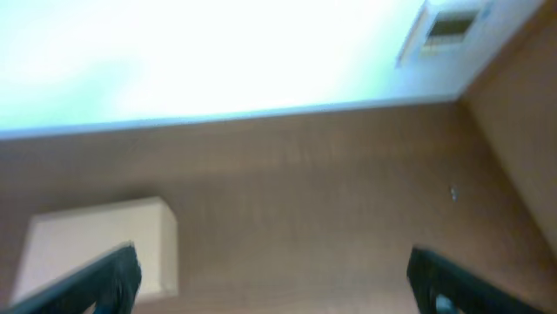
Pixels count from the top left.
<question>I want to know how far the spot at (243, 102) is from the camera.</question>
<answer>0.651 m</answer>
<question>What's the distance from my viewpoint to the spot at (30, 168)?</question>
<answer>0.594 m</answer>
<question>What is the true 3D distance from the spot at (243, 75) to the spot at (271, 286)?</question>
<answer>0.406 m</answer>
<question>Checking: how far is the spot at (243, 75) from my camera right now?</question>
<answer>0.578 m</answer>
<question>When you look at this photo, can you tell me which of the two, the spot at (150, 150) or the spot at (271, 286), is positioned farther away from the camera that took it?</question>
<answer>The spot at (150, 150)</answer>
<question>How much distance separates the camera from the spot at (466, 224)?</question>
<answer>0.558 m</answer>
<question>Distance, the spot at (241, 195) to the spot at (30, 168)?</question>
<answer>0.454 m</answer>
